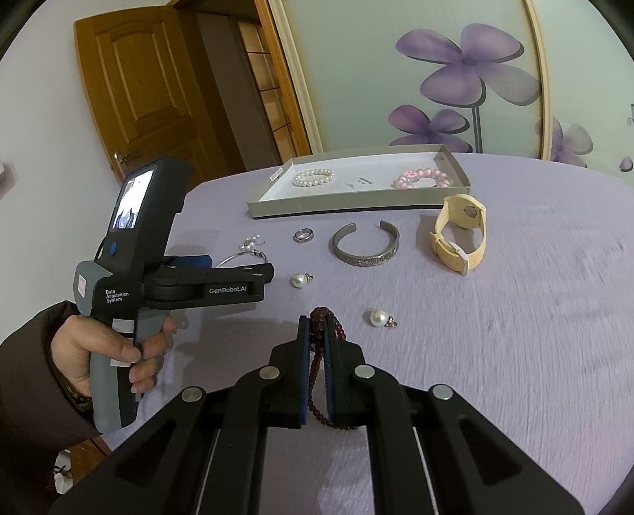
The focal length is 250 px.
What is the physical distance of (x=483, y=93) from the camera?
0.533m

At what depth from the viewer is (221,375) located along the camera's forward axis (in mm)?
179

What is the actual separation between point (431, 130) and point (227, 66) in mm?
1935

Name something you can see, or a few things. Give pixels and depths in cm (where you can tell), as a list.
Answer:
- dark red bead necklace (323, 321)
- box lid (341, 205): 32.1 cm

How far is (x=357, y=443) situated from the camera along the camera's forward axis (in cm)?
11.8

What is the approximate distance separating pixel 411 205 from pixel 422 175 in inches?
3.22

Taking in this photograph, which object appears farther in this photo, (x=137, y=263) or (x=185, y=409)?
(x=137, y=263)

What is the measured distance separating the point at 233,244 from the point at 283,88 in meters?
0.676

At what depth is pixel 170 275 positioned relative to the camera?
0.403 feet

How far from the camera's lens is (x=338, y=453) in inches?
4.57

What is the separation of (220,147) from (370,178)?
1.733m

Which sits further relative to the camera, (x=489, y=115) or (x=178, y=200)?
(x=489, y=115)

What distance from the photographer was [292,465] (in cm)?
11.4

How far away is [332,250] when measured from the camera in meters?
0.270

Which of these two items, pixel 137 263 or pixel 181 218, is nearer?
pixel 137 263

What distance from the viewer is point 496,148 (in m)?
0.634

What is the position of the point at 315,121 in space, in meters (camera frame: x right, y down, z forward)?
(-0.006, -0.481, 0.795)

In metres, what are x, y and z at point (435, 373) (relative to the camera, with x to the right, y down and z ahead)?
(0.078, 0.076, 0.140)
